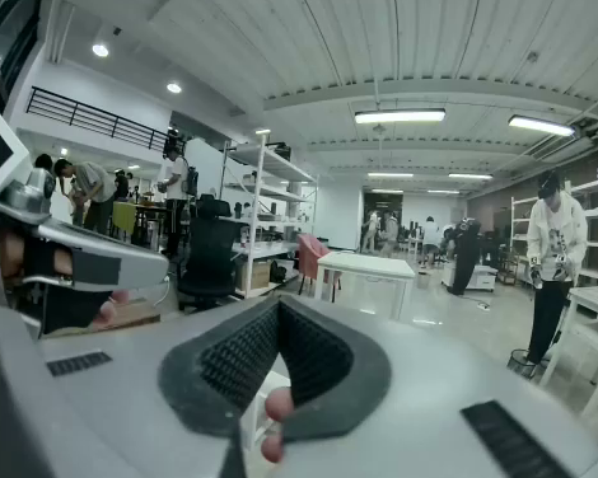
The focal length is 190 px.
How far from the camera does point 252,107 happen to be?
238.8 centimetres

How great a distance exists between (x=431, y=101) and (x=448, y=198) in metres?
4.57

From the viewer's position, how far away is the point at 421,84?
1.64 m

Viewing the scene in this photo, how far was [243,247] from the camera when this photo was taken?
2.19 meters

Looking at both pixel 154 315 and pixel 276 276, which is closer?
pixel 154 315

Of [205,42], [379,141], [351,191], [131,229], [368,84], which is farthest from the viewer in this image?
[351,191]

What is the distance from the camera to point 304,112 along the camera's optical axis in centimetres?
289.3

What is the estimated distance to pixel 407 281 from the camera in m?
1.50

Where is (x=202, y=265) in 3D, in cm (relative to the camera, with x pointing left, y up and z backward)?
(99.8, -30.3, -188.4)

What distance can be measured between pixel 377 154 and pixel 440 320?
3.89m

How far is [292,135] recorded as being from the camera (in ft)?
11.79

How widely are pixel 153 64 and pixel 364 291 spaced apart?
8066 mm

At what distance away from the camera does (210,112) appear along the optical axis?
6.29 meters

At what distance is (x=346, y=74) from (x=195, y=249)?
2786 mm

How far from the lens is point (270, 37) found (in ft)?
4.26

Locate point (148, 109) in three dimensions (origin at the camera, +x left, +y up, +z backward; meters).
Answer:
(5.791, 4.755, -4.905)

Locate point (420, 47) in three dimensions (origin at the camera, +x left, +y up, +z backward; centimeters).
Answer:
(-135.4, 187.1, -120.4)

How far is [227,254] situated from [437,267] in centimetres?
569.7

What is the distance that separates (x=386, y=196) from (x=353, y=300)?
12.210ft

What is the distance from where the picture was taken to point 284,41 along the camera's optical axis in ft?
4.45

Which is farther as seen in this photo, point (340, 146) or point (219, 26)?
point (340, 146)

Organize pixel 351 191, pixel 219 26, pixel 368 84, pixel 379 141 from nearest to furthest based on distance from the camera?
pixel 219 26 → pixel 368 84 → pixel 379 141 → pixel 351 191

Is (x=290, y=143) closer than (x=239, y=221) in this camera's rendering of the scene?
No
